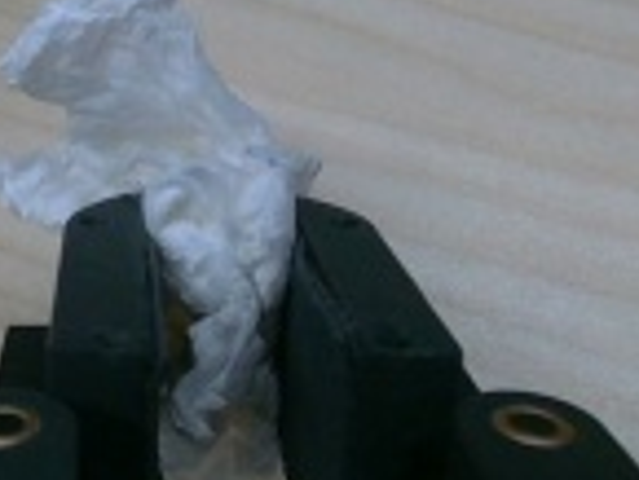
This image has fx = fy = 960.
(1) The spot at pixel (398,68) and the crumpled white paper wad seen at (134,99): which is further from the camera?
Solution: The spot at pixel (398,68) is the more distant one.
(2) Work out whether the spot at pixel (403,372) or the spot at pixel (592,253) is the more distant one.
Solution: It's the spot at pixel (592,253).
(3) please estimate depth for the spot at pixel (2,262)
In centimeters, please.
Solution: Looks like 14.1 centimeters.
